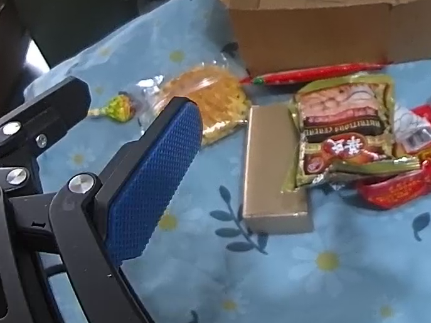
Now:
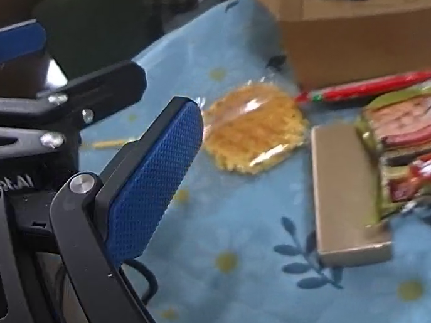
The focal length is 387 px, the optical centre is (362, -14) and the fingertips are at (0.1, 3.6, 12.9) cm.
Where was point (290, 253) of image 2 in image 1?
[223, 218]
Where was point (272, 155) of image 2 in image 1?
[215, 130]
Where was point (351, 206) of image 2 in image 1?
[275, 177]
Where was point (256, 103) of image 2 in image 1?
[207, 82]
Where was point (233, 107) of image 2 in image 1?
[185, 85]
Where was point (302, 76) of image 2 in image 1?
[250, 62]
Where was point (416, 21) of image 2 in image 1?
[354, 16]
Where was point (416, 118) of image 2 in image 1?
[338, 103]
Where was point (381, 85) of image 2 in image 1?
[317, 73]
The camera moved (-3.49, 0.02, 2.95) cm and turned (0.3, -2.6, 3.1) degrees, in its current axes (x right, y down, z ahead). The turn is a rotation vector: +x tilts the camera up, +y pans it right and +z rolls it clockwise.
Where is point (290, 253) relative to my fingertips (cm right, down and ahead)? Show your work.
In image 1: (223, 218)
Lens distortion: too large to triangulate
Depth by eye: about 21.5 cm
Right of the camera: about -5.0 cm
Down from the camera: about 18.3 cm
From the fingertips = (right, down, depth) - fingertips = (-5.0, 18.3, 21.5) - (0.1, 3.6, 12.9) = (-5.1, 14.7, 8.6) cm
Between the fingers? no
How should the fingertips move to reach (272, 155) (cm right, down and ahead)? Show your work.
In image 1: (215, 130)
Lens distortion: too large to triangulate
Depth by eye: about 26.7 cm
Right of the camera: about -6.8 cm
Down from the camera: about 12.8 cm
From the fingertips = (right, down, depth) - fingertips = (-6.8, 12.8, 26.7) - (0.1, 3.6, 12.9) = (-6.9, 9.2, 13.8) cm
Between the fingers? no
